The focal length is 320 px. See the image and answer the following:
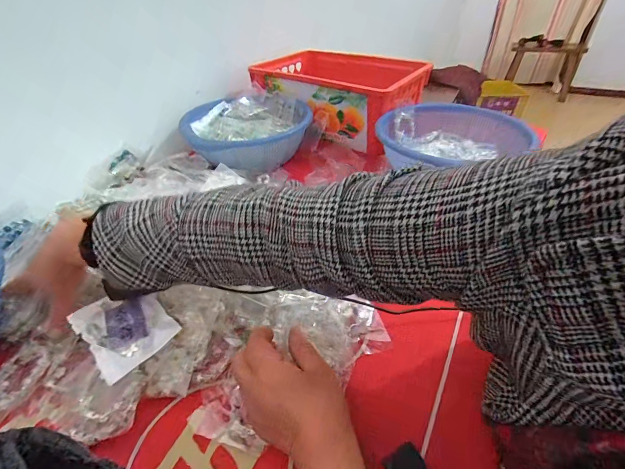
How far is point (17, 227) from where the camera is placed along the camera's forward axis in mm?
468

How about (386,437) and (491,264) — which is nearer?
(491,264)

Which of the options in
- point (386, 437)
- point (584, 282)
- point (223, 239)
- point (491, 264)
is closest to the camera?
point (584, 282)

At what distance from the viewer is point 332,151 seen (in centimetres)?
67.7

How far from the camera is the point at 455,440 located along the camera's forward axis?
28.6cm

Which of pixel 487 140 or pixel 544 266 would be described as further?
pixel 487 140

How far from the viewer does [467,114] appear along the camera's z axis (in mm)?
622

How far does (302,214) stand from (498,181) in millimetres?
124

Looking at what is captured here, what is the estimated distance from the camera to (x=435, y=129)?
63.3 centimetres

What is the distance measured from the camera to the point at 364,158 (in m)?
0.671

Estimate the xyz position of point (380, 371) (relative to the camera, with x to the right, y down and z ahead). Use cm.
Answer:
(7.1, 14.3, 33.1)

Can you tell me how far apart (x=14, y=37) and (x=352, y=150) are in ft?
2.142

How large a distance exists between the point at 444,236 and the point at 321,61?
79.1cm

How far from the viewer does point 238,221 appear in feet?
0.795

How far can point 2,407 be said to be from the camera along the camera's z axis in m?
0.299

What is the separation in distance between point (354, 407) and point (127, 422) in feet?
0.681

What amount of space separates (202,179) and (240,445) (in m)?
0.378

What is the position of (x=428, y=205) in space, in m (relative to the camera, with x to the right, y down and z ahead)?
(0.071, -0.017, 0.192)

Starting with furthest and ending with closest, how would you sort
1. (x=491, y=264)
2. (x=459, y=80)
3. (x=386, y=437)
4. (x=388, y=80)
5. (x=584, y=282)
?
(x=459, y=80) → (x=388, y=80) → (x=386, y=437) → (x=491, y=264) → (x=584, y=282)

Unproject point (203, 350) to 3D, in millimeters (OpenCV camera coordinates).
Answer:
(-114, 121, 331)

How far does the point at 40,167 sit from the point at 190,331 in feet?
2.062

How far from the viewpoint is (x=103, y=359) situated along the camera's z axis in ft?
0.992

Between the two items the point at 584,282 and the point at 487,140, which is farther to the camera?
the point at 487,140
